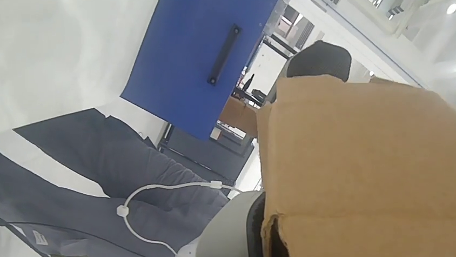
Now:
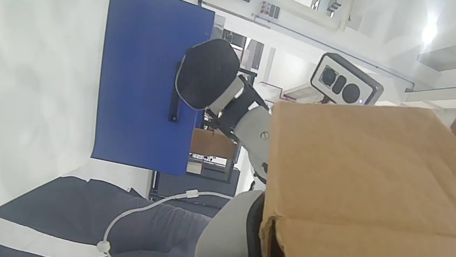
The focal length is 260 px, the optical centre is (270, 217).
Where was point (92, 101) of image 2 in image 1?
[136, 41]
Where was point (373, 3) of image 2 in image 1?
[434, 19]
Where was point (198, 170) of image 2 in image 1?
[216, 135]
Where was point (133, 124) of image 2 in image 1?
[169, 75]
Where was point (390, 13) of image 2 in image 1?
[448, 34]
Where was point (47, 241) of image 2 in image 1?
[48, 163]
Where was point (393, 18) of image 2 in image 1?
[450, 40]
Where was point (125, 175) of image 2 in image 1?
[140, 118]
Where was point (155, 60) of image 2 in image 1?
[211, 15]
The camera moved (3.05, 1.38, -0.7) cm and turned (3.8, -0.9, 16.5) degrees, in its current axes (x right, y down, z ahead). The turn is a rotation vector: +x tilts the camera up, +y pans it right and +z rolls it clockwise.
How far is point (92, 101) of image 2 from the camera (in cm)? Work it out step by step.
In image 1: (136, 41)
Lens distortion: too large to triangulate
Depth ≈ 48.1 cm
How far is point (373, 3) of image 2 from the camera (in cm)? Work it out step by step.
In image 1: (434, 19)
Lens distortion: too large to triangulate
Depth ≈ 569.1 cm
